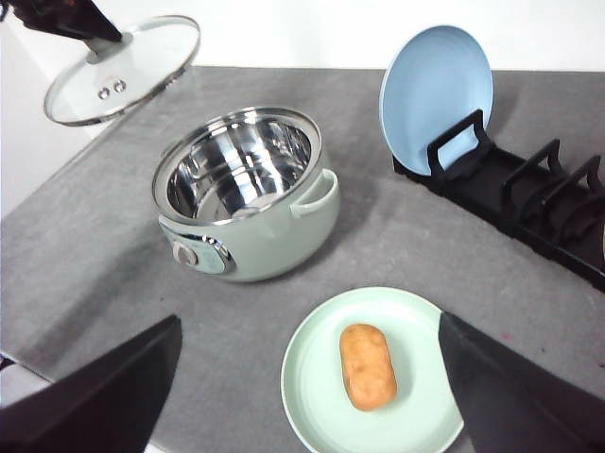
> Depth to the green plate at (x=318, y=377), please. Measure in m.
Roughly 0.478 m.
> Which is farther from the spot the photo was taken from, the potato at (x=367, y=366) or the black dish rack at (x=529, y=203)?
The black dish rack.
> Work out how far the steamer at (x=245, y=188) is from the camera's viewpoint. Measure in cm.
Roughly 66.3 cm.
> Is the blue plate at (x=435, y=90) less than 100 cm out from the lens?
Yes.
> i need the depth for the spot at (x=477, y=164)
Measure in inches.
Roughly 24.8 in.
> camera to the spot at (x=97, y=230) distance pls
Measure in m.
Roughly 0.762 m.
